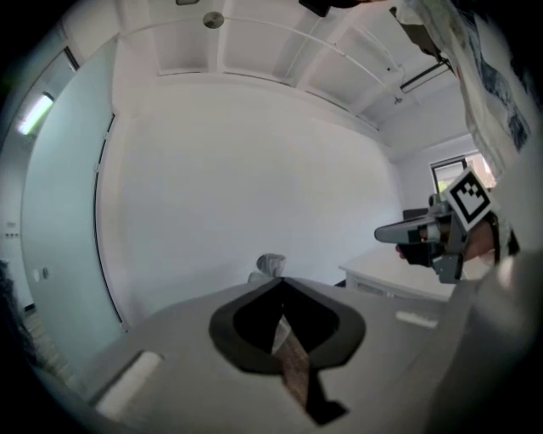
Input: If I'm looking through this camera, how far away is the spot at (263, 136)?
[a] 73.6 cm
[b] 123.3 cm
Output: [b]
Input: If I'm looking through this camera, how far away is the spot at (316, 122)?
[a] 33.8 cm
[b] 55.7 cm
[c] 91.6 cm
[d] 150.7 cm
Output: [d]
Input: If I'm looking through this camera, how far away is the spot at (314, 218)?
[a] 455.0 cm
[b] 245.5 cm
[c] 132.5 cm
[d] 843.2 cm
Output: [c]
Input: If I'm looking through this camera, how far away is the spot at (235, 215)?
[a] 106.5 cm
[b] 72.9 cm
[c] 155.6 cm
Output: [a]
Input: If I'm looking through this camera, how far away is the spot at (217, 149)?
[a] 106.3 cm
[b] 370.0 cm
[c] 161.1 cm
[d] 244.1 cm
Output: [a]
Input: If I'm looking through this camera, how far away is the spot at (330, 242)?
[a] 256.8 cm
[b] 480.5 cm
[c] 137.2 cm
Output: [c]
